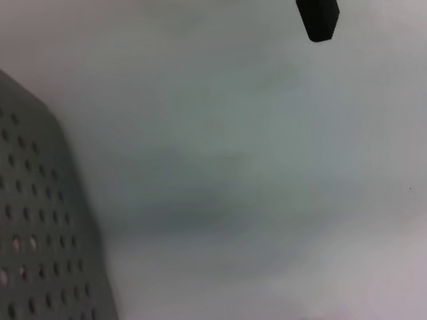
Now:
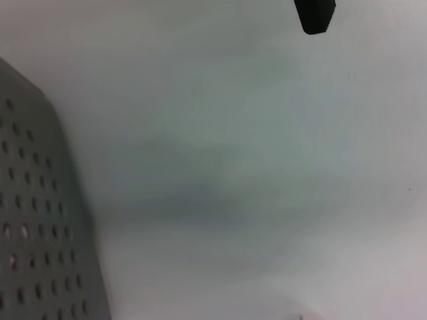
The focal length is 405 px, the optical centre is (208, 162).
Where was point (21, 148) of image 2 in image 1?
[26, 160]
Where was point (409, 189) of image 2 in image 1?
[411, 187]
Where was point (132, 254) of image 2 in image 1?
[139, 261]
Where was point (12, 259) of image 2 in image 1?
[22, 269]
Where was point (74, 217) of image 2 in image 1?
[80, 227]
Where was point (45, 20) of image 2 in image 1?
[46, 34]
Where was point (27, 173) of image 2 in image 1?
[33, 184]
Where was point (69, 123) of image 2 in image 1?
[73, 134]
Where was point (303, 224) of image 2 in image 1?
[307, 226]
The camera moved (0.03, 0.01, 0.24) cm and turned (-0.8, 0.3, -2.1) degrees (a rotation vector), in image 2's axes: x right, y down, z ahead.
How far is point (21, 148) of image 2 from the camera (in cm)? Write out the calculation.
Match in image 1: (26, 160)
Lens distortion: small
Without the rotation = (26, 160) rotated by (0.8, -0.3, 2.1) degrees = (24, 148)
Parallax in x = 24 - 21 = 3 px, too small to triangulate
Depth by eye ≈ 15.2 cm
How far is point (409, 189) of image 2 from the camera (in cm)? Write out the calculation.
Match in image 1: (411, 187)
Lens distortion: small
Without the rotation = (411, 187) rotated by (0.8, -0.3, 2.1) degrees = (407, 189)
Parallax in x = 407 - 409 = -2 px, too small to triangulate
Depth by eye ≈ 18.9 cm
